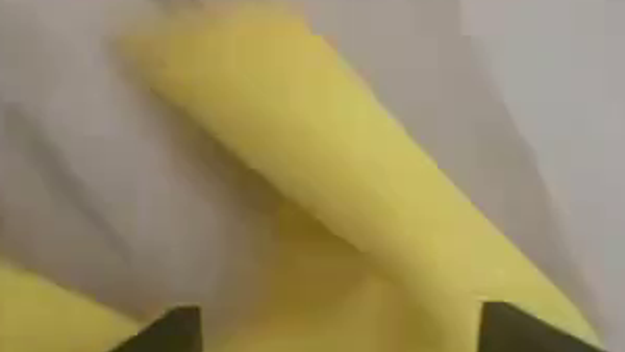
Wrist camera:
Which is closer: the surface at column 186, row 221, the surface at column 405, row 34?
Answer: the surface at column 186, row 221
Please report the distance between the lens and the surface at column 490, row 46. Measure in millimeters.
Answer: approx. 167 millimetres
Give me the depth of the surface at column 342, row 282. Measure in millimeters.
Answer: approx. 130 millimetres
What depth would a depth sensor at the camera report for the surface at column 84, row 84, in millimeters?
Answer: approx. 119 millimetres
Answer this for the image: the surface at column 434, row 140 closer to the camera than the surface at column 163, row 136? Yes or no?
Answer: no
